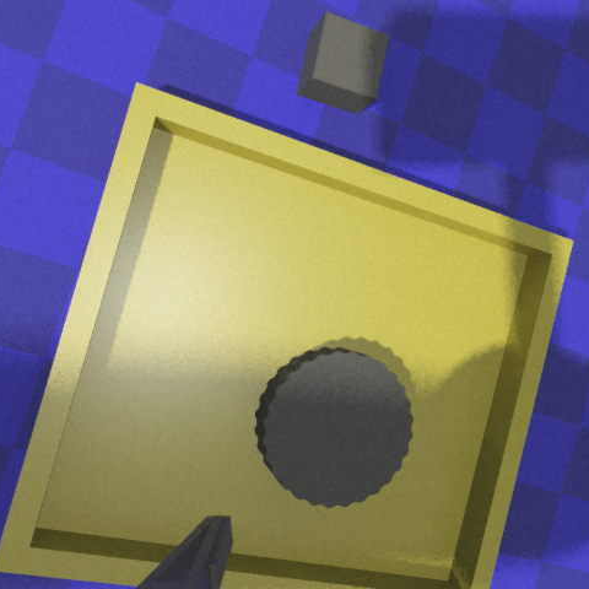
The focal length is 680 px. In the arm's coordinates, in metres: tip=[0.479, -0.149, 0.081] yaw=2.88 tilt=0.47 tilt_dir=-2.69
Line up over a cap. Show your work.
Cap: pixel (334, 426)
Going straight down, the gripper lands at: (352, 461)
Offset right in the picture ~ -0.006 m
Offset up in the picture ~ 0.012 m
Picture right, in the arm's axes = (cos(yaw), sin(yaw)) = (cos(2.88), sin(2.88)) = (-0.966, 0.259)
Picture up, in the arm's axes = (-sin(yaw), cos(yaw)) = (-0.259, -0.966)
Move = offset right * picture right + offset up * picture up = -0.006 * (-0.966, 0.259) + 0.012 * (-0.259, -0.966) = (0.003, -0.013) m
New position = tip + move = (0.479, -0.149) + (0.003, -0.013) = (0.482, -0.162) m
Distance to move = sqrt(0.003**2 + (-0.013)**2) = 0.013 m
Lined up before the move (within 0.02 m)? 0.013 < 0.02, so yes
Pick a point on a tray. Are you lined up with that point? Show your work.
Tray: pixel (236, 309)
Going straight down, the gripper lands at: (352, 461)
Offset right in the picture ~ -0.033 m
Offset up in the picture ~ 0.048 m
Picture right, in the arm's axes = (cos(yaw), sin(yaw)) = (cos(2.88), sin(2.88)) = (-0.966, 0.259)
Picture up, in the arm's axes = (-sin(yaw), cos(yaw)) = (-0.259, -0.966)
Move = offset right * picture right + offset up * picture up = -0.033 * (-0.966, 0.259) + 0.048 * (-0.259, -0.966) = (0.019, -0.055) m
New position = tip + move = (0.479, -0.149) + (0.019, -0.055) = (0.498, -0.204) m
Distance to move = sqrt(0.019**2 + (-0.055)**2) = 0.058 m
Lined up (within 0.02 m)? 0.058 >= 0.02, so no
